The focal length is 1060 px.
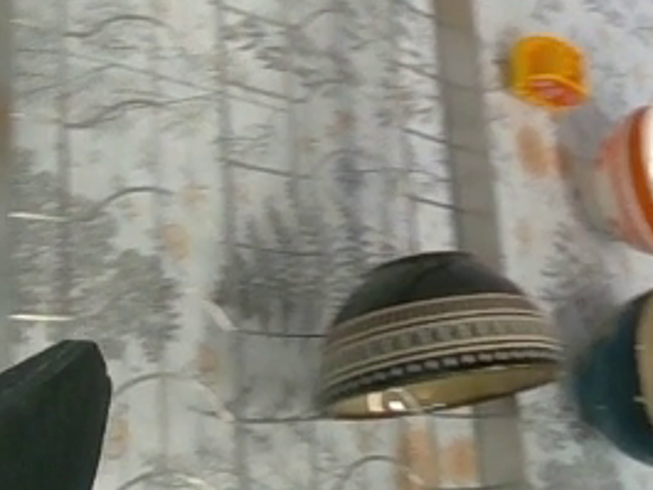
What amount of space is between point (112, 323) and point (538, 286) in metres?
0.343

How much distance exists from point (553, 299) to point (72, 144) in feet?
1.236

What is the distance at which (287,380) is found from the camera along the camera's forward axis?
21.10 inches

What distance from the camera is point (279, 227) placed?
0.555m

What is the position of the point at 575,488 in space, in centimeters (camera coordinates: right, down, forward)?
(16.7, 16.2, 69.5)

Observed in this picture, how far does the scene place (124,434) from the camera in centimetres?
46.4

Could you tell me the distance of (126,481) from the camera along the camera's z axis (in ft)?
1.504

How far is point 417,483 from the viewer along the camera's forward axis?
587 mm

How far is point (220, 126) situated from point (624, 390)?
0.313m

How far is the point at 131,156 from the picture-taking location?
0.498 meters

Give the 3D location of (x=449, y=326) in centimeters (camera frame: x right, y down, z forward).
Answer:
(5.2, 3.3, 43.3)

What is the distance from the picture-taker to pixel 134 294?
1.581ft

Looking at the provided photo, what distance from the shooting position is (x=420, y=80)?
0.671 metres

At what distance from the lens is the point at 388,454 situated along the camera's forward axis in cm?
57.5

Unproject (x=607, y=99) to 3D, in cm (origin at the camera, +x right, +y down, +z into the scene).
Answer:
(23.2, -12.0, 85.1)
